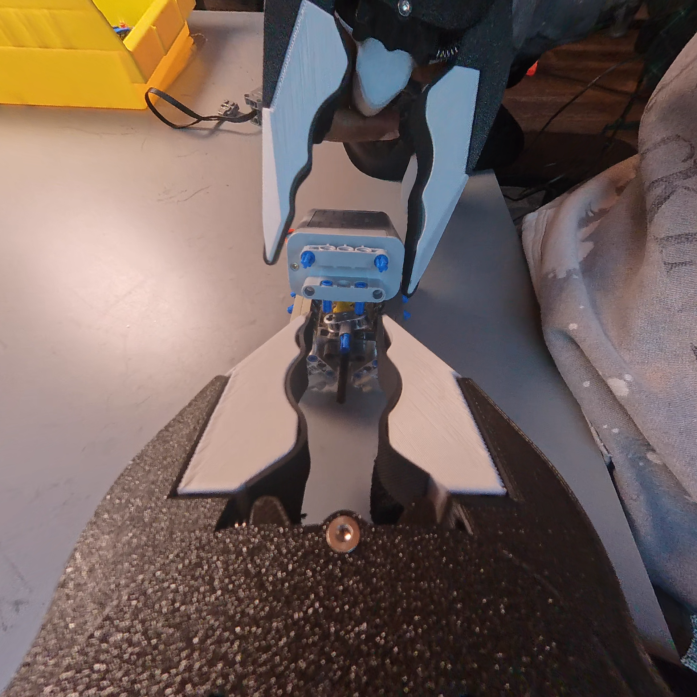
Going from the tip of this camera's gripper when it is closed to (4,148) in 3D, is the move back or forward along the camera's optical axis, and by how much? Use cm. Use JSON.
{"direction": "forward", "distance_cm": 13.6}

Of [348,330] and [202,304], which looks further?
[202,304]

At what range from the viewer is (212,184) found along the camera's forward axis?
275 millimetres

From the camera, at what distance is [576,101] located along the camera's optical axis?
168.6 centimetres

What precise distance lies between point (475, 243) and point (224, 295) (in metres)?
0.212

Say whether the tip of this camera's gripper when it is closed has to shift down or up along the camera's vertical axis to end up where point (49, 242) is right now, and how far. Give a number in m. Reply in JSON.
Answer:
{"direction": "up", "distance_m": 0.072}

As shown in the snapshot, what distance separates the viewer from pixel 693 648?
0.176 m

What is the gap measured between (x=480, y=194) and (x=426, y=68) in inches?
6.16

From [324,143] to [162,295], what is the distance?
22.8 cm

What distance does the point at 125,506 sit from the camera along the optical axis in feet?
0.196

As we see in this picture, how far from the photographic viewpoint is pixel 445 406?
3.32 inches

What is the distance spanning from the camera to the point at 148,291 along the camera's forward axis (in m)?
0.221

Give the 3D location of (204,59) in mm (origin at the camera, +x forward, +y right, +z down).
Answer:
(379, -186, -374)

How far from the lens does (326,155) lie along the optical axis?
11.82 inches

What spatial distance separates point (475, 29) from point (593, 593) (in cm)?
19.5

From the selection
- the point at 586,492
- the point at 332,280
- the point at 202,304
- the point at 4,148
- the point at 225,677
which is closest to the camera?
the point at 225,677

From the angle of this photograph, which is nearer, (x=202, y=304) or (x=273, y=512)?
(x=273, y=512)

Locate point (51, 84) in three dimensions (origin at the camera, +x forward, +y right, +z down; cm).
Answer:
(30.0, -30.4, -27.0)

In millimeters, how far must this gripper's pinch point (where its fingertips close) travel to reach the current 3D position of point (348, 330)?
5

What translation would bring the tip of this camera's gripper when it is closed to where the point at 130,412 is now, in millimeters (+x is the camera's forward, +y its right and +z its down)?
(29, -135, 54)

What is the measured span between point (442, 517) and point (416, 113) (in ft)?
0.545

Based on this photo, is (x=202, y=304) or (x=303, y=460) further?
(x=202, y=304)

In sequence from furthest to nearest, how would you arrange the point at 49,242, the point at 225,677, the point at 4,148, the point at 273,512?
the point at 4,148
the point at 49,242
the point at 273,512
the point at 225,677

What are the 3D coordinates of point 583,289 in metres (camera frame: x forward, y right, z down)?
(0.177, 0.143, -0.036)

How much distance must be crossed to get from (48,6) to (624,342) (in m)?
0.497

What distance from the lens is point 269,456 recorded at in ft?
0.228

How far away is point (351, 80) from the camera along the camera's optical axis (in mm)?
158
